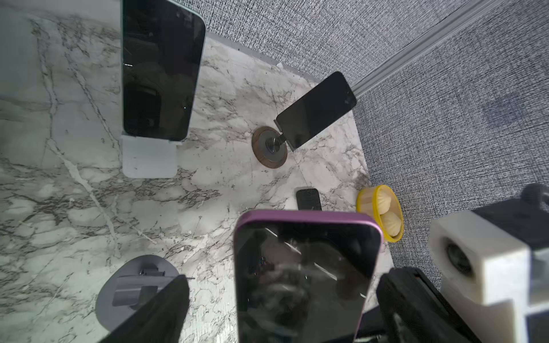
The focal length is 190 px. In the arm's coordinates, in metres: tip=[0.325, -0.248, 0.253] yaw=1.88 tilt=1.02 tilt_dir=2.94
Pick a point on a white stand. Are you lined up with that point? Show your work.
White stand: pixel (149, 155)
Going straight down, the gripper lands at: (175, 263)
Offset right in the image ≈ -0.059 m
Offset up in the image ≈ 0.137 m
Image right, in the arm's axes = (cos(yaw), sin(yaw)) = (cos(1.88), sin(1.88)) = (-0.304, 0.953)
Image up, in the arm's axes = (-sin(yaw), cos(yaw)) = (-0.953, -0.304)
Move = offset right · image right + offset up · image up = -0.059 · (-0.304, 0.953) + 0.137 · (-0.953, -0.304) = (-0.113, -0.098) m
New position = tip + move = (0.325, -0.248) + (-0.113, -0.098) = (0.212, -0.346) m
Distance to move = √((-0.113)² + (-0.098)²) = 0.150 m
Lined up (within 0.02 m)? 0.150 ≥ 0.02, so no
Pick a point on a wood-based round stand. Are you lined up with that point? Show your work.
Wood-based round stand: pixel (271, 160)
Going straight down, the gripper lands at: (175, 263)
Offset right in the image ≈ 0.153 m
Offset up in the image ≈ 0.189 m
Image right, in the arm's axes = (cos(yaw), sin(yaw)) = (cos(1.88), sin(1.88)) = (-0.304, 0.953)
Image up, in the arm's axes = (-sin(yaw), cos(yaw)) = (-0.953, -0.304)
Move = offset right · image right + offset up · image up = 0.153 · (-0.304, 0.953) + 0.189 · (-0.953, -0.304) = (-0.227, 0.088) m
New position = tip + move = (0.325, -0.248) + (-0.227, 0.088) = (0.098, -0.160) m
Distance to move = √((-0.227)² + 0.088²) = 0.243 m
Lined up (within 0.02 m)? 0.243 ≥ 0.02, so no
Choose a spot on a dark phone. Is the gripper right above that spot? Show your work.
Dark phone: pixel (163, 30)
Going straight down, the gripper lands at: (175, 263)
Offset right in the image ≈ -0.077 m
Offset up in the image ≈ 0.202 m
Image right, in the arm's axes = (cos(yaw), sin(yaw)) = (cos(1.88), sin(1.88)) = (-0.304, 0.953)
Image up, in the arm's axes = (-sin(yaw), cos(yaw)) = (-0.953, -0.304)
Move = offset right · image right + offset up · image up = -0.077 · (-0.304, 0.953) + 0.202 · (-0.953, -0.304) = (-0.169, -0.135) m
New position = tip + move = (0.325, -0.248) + (-0.169, -0.135) = (0.156, -0.383) m
Distance to move = √((-0.169)² + (-0.135)²) = 0.216 m
Lined up (within 0.02 m)? 0.216 ≥ 0.02, so no
